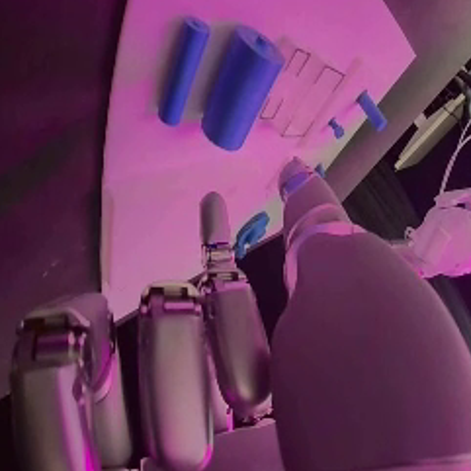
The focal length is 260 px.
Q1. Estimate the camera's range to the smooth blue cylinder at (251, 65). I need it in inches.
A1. Depth: 5.0 inches.

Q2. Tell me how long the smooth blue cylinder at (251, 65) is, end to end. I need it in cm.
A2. It's about 6.1 centimetres long.

